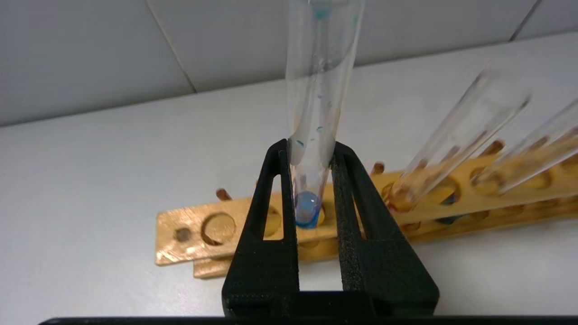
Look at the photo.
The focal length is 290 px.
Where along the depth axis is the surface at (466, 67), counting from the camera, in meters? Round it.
0.34
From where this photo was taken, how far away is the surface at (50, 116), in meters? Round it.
0.38
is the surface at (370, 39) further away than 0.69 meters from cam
no
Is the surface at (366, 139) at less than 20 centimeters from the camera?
no
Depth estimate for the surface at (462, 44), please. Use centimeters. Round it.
36
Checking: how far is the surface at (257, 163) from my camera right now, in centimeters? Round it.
31
